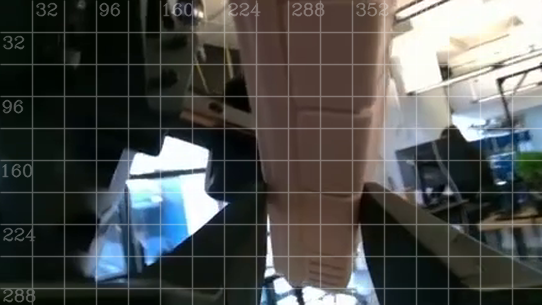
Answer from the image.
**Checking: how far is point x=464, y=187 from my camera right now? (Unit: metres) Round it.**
3.0

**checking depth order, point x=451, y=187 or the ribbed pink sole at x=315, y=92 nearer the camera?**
ribbed pink sole at x=315, y=92

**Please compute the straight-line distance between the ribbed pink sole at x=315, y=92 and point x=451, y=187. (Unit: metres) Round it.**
3.2

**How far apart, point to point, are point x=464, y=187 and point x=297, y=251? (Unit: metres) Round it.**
3.2

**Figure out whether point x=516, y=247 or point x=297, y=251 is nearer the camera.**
point x=297, y=251

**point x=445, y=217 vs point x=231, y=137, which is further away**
point x=445, y=217

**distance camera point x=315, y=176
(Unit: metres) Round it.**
0.1

